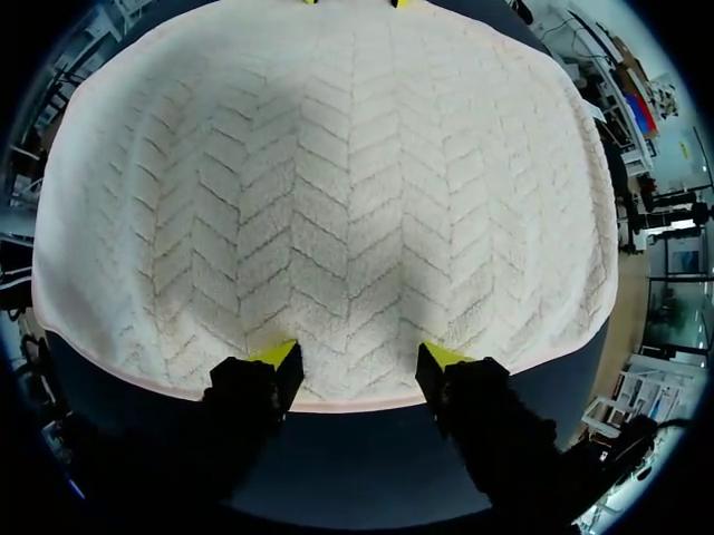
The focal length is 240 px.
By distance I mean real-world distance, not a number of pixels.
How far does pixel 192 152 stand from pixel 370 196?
10.9cm

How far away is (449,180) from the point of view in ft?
0.381

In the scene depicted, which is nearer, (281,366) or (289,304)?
(281,366)

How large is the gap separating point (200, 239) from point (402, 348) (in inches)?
4.57

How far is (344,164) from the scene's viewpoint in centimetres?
10.9

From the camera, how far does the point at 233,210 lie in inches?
4.01

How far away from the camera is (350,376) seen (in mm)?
105

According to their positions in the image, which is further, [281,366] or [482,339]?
[482,339]

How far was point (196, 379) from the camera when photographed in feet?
0.313

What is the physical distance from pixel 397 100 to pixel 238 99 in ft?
0.323

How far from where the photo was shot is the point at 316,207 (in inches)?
4.21

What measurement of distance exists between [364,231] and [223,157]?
0.087 meters

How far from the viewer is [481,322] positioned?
0.374 feet

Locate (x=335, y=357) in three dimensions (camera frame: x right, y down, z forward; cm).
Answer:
(-1.3, 4.4, 10.5)

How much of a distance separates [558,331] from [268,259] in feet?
0.644

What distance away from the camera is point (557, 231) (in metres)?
0.127

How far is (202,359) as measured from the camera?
0.097 meters

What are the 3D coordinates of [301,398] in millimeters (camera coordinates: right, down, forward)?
(-31, 68, 103)

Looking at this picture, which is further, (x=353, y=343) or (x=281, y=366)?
(x=353, y=343)

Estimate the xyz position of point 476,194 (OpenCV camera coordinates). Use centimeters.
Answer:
(6.5, -4.0, 11.8)

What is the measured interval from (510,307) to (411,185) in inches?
3.56
